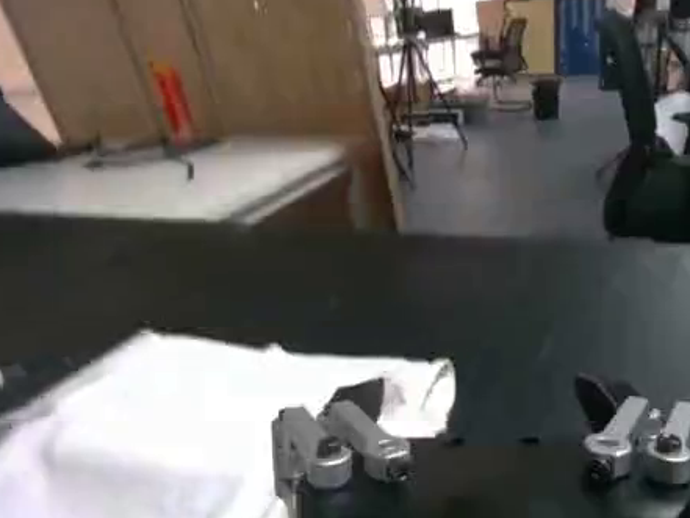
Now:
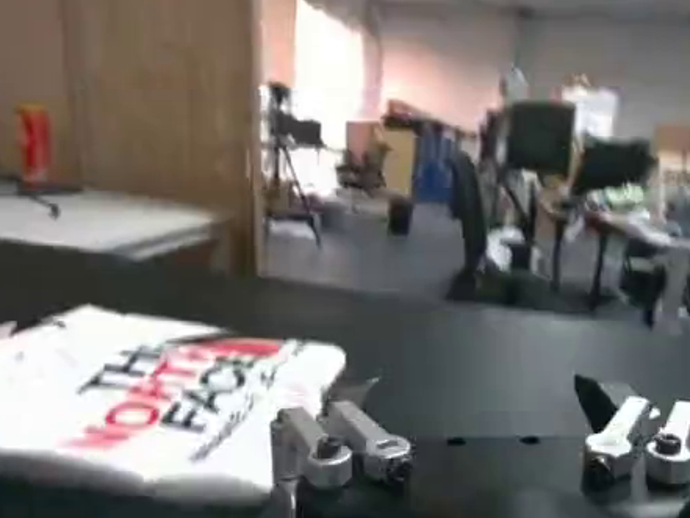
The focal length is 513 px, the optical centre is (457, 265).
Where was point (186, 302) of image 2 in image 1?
[298, 278]
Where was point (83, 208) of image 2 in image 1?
[217, 163]
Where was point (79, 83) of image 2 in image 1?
[195, 30]
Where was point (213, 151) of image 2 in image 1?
[329, 73]
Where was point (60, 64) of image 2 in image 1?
[175, 14]
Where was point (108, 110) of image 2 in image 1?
[226, 51]
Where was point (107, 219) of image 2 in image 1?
[239, 171]
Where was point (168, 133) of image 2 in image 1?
[283, 64]
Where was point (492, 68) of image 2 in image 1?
out of view
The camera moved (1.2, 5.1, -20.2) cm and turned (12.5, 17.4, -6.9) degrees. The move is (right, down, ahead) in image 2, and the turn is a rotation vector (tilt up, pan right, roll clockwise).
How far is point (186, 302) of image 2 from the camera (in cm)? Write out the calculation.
Match in image 1: (298, 278)
Lens distortion: small
Without the rotation = (298, 278) rotated by (-12.5, -17.4, 6.9) degrees = (87, 371)
Parallax in x = 87 - 186 = -99 px
Pixels from centre = 87 - 457 = -370 px
Depth = (focal length · move right - pixels from centre · move ahead) / parallax = (513 · 1.2 - (-370) · (-20.2)) / (-99) = (615.6 - 7474) / (-99) = -6858.4 / (-99) = 69.3 cm
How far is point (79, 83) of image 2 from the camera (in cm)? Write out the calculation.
Match in image 1: (195, 30)
Lens distortion: too large to triangulate
Depth ≈ 154.9 cm
